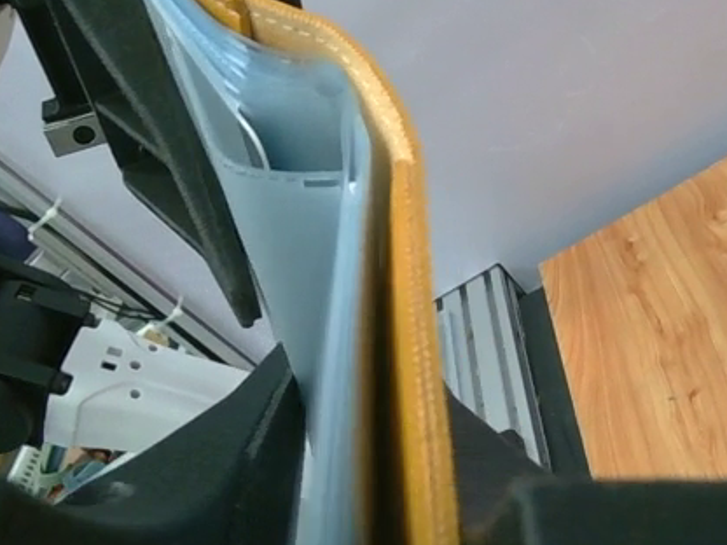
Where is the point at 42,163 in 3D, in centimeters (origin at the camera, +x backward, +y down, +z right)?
(-69.7, -10.1, -29.5)

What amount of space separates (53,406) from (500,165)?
1.455 ft

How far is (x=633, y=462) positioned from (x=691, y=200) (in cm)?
25.0

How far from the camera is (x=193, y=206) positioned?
15.9 cm

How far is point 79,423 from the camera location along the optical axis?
0.413 meters

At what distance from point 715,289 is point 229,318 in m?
0.477

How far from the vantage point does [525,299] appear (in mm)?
738

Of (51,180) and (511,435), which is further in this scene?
(51,180)

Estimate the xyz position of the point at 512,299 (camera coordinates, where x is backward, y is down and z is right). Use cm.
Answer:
(-73.9, 2.6, 14.8)

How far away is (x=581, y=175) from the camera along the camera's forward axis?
2.274 feet

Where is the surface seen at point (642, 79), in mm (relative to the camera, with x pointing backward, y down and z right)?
(-633, -166, 240)

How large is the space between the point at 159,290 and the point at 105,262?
2.45 inches

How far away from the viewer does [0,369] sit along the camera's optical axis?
394 mm

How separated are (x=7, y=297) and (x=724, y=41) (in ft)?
1.871

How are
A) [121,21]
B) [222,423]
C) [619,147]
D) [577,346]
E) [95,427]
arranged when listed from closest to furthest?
[222,423], [121,21], [95,427], [577,346], [619,147]

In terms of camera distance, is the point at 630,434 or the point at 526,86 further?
the point at 526,86

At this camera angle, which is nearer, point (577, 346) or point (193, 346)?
point (577, 346)

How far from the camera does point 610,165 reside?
684 mm

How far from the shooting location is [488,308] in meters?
0.733

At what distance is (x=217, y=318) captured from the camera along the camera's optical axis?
0.804 metres

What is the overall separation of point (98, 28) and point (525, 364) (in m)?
0.557

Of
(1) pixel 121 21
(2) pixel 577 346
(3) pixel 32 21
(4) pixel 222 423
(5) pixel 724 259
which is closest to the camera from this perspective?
(4) pixel 222 423

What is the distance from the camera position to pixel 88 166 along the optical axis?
697mm
